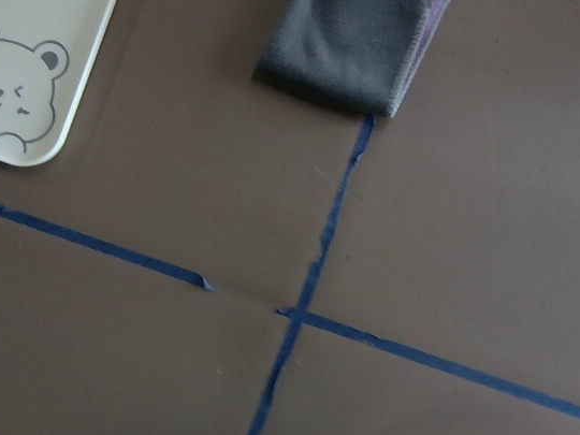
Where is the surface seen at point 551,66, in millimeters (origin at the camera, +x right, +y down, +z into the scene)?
(215, -124, 401)

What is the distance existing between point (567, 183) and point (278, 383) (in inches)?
11.22

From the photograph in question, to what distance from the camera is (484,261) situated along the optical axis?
401 mm

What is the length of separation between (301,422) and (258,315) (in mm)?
92

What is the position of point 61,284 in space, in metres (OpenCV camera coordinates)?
(-0.190, 0.055, 0.416)

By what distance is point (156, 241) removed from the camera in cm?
41.4

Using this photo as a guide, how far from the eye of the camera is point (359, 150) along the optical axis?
0.408 meters

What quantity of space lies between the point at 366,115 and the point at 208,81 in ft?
0.443

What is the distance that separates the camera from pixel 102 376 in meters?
0.413

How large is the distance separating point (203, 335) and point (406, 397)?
0.562 ft

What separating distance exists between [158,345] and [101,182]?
5.65 inches

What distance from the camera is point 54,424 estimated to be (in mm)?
413

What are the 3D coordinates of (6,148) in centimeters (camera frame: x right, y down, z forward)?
(-23.9, -5.8, 41.9)

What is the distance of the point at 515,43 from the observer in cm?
40.3

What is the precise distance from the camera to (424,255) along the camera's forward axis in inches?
15.87

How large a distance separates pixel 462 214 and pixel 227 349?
22.1cm

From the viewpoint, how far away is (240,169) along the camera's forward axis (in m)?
0.412

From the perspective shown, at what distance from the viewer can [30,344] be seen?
41.6cm
